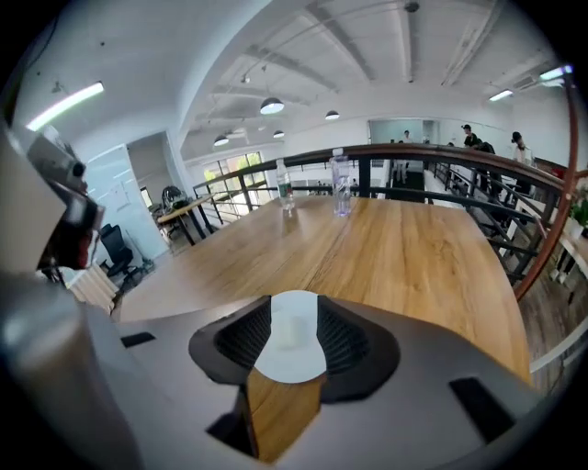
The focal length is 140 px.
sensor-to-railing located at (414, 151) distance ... 44.4 cm
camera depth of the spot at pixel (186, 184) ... 241.4 cm
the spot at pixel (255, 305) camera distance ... 8.3 cm
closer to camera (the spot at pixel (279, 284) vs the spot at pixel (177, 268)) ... the spot at pixel (279, 284)
